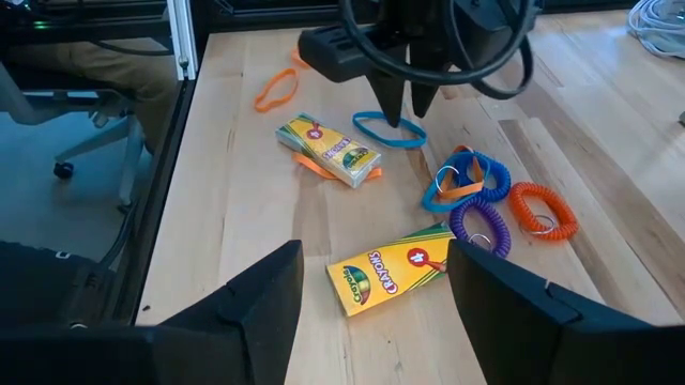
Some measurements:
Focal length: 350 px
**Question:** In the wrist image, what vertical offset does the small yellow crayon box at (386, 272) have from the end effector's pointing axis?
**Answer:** 79 mm down.

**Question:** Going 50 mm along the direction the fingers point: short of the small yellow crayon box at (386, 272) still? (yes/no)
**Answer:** Yes.

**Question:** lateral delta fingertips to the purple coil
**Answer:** 103 mm to the right.

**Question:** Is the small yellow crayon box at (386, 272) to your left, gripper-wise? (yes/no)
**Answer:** No.

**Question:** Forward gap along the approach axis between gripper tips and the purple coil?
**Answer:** 148 mm.

